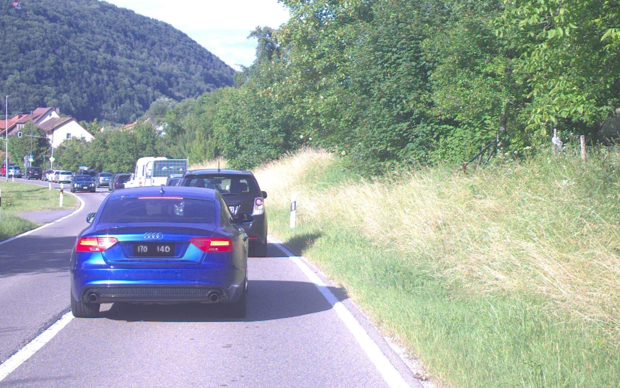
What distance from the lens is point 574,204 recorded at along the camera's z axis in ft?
66.5

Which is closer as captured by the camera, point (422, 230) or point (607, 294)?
point (607, 294)

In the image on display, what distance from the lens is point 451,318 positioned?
12.3 metres

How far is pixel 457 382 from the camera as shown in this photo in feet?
30.2

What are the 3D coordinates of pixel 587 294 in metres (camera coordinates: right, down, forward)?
(2.57, 0.93, 11.77)

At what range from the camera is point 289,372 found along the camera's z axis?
32.5ft

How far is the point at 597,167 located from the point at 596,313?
39.1 ft

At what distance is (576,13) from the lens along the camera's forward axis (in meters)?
18.3

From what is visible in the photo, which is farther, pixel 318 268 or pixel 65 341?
pixel 318 268

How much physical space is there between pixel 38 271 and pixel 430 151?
22.7 metres

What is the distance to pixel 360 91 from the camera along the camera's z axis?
154 feet

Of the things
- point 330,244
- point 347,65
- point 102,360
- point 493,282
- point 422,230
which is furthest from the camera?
point 347,65

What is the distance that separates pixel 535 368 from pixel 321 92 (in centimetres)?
4195

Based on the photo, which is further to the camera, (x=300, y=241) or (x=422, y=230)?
(x=300, y=241)

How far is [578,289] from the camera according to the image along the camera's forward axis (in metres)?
11.8

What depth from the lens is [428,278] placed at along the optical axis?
56.4 ft

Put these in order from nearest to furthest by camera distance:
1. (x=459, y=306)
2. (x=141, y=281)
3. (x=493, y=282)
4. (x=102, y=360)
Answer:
1. (x=102, y=360)
2. (x=141, y=281)
3. (x=459, y=306)
4. (x=493, y=282)

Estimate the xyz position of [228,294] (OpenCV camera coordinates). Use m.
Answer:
(-0.80, 0.98, 12.52)

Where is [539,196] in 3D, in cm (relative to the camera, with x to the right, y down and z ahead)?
(392, 5, 2164)

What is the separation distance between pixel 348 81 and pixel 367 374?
37.3 meters

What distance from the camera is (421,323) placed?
12.0 m

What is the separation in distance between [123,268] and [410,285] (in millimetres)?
5045

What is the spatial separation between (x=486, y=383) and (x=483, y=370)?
2.35 feet
